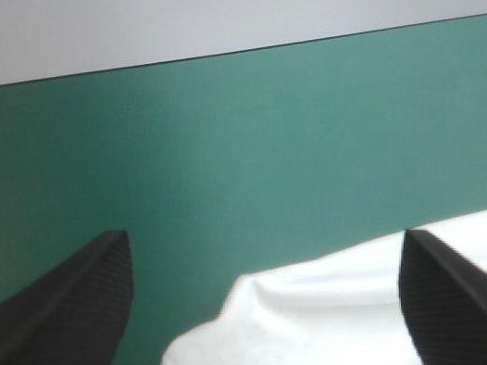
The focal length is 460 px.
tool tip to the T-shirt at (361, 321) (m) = 0.145
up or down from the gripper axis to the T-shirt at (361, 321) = down
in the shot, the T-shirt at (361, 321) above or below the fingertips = below
